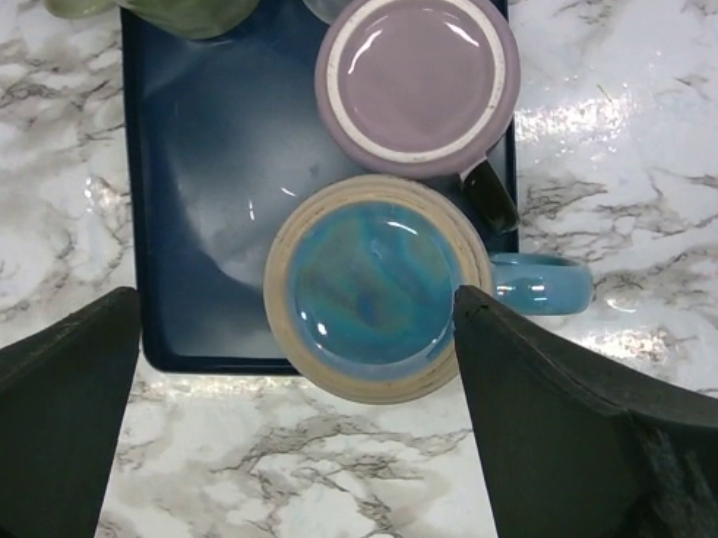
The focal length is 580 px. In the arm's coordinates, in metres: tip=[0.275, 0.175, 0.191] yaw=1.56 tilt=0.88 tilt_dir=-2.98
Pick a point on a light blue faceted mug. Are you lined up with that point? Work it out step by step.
Light blue faceted mug: at (367, 265)
Going straight down, the gripper lands at: (337, 276)
Gap right in the picture ≈ 0.011 m
Gap up in the picture ≈ 0.004 m
Picture right, in the arm's axes = (cos(yaw), sin(yaw)) = (cos(1.56), sin(1.56)) = (0.011, 1.000)
Picture up, in the arm's axes = (-sin(yaw), cos(yaw)) = (-1.000, 0.011)
Move = gap right × picture right + gap up × picture up = 0.011 × (0.011, 1.000) + 0.004 × (-1.000, 0.011) = (-0.004, 0.011) m
New position = tip + move = (0.275, 0.175) + (-0.004, 0.011) = (0.271, 0.186) m
Distance to move = √((-0.004)² + 0.011²) = 0.012 m
Lined up (within 0.02 m)? 0.012 < 0.02, so yes
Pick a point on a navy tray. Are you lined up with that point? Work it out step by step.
Navy tray: at (228, 141)
Going straight down, the gripper lands at: (337, 276)
Gap right in the picture ≈ -0.083 m
Gap up in the picture ≈ 0.067 m
Picture right, in the arm's axes = (cos(yaw), sin(yaw)) = (cos(1.56), sin(1.56)) = (0.011, 1.000)
Picture up, in the arm's axes = (-sin(yaw), cos(yaw)) = (-1.000, 0.011)
Move = gap right × picture right + gap up × picture up = -0.083 × (0.011, 1.000) + 0.067 × (-1.000, 0.011) = (-0.068, -0.082) m
New position = tip + move = (0.275, 0.175) + (-0.068, -0.082) = (0.207, 0.093) m
Distance to move = √((-0.068)² + (-0.082)²) = 0.107 m
Lined up (within 0.02 m)? 0.107 ≥ 0.02, so no
